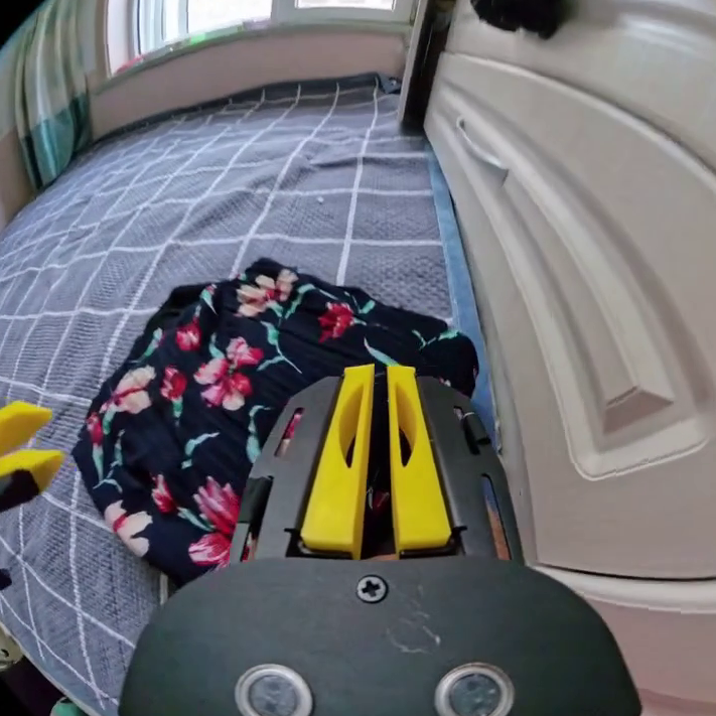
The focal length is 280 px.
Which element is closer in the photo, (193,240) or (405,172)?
(193,240)

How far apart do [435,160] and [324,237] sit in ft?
1.213

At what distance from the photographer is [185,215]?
0.502m

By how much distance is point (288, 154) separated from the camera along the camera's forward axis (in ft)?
1.973

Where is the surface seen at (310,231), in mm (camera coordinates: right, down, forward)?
(-87, -221, 470)

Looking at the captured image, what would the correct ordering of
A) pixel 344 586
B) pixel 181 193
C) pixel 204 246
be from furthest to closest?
pixel 181 193 → pixel 204 246 → pixel 344 586

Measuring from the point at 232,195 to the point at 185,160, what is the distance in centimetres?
37.1

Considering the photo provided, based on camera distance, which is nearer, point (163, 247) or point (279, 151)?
point (163, 247)

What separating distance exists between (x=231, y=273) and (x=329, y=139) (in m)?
0.524

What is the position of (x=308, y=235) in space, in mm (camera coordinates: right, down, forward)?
(-89, -211, 465)

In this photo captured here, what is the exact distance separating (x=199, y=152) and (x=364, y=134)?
494 millimetres

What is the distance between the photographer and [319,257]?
0.437 meters

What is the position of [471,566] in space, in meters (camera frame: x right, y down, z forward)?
(0.021, 0.041, 0.043)

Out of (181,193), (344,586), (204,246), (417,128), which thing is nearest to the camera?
(344,586)

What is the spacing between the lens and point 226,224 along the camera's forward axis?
482 mm

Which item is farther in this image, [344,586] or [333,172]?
[333,172]

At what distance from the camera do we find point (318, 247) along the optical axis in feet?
1.474

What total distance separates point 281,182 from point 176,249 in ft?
0.845

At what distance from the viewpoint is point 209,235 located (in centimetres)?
46.8

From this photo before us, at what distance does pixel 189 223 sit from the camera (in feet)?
1.603

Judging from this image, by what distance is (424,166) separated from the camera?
562 millimetres

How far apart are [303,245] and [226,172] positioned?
0.378 metres

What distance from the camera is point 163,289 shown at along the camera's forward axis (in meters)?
0.409
